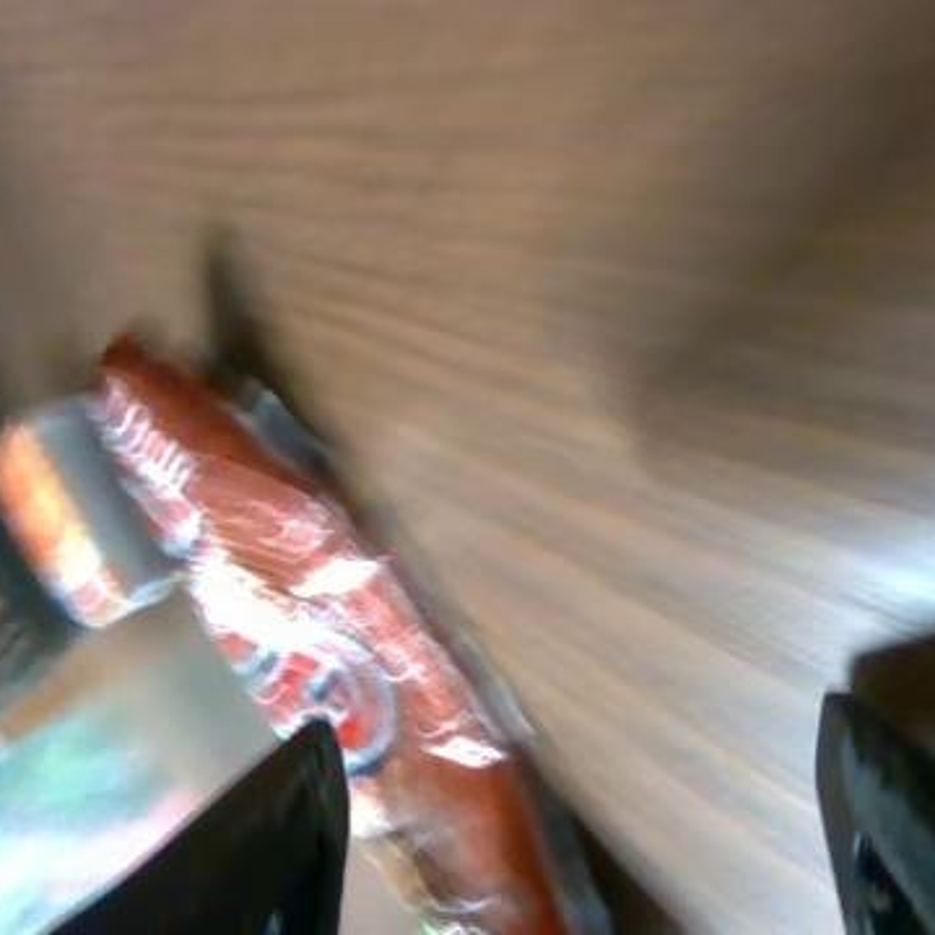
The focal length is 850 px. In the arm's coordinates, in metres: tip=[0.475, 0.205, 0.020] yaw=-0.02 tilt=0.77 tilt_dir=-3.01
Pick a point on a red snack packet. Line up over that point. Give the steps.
Red snack packet: pixel (435, 741)
Going straight down, the gripper lands at: (703, 648)
Offset right in the image ≈ -0.053 m
Offset up in the image ≈ -0.053 m
Image right, in the arm's axes = (cos(yaw), sin(yaw)) = (cos(-0.02), sin(-0.02)) = (1.000, -0.020)
Image up, in the arm's axes = (-sin(yaw), cos(yaw)) = (0.020, 1.000)
Move = offset right × image right + offset up × image up = -0.053 × (1.000, -0.020) + (-0.053) × (0.020, 1.000) = (-0.054, -0.052) m
Target = tip + move = (0.475, 0.205) + (-0.054, -0.052) = (0.421, 0.153) m
Length of the move = √((-0.054)² + (-0.052)²) = 0.075 m
Lined up before the move (within 0.02 m)? 0.075 ≥ 0.02, so no
